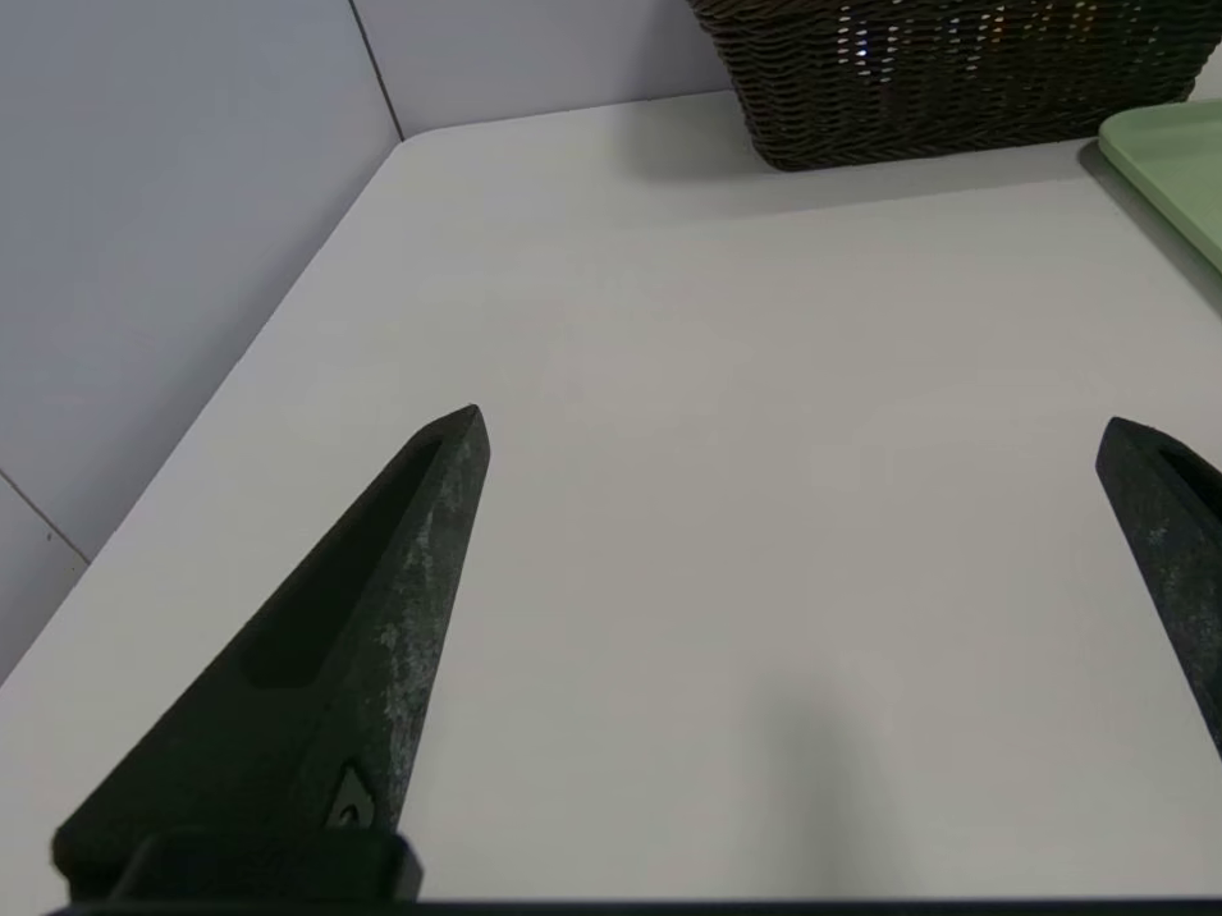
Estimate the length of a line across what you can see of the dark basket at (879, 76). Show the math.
Real span ~ 24.2 cm
Edges: (733, 82), (1193, 82)
Span in pixels = 1193 - 733 = 460 px
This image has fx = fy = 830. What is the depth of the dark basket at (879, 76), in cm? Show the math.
Distance from the camera = focal length * real span / span in pixels = 830 * 24.2 / 460 = 43.7 cm
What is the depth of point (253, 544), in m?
0.285
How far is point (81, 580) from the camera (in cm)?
28.2
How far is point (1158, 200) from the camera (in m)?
0.369
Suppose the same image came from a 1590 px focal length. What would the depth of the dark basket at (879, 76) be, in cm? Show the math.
Distance from the camera = focal length * real span / span in pixels = 1590 * 24.2 / 460 = 83.6 cm
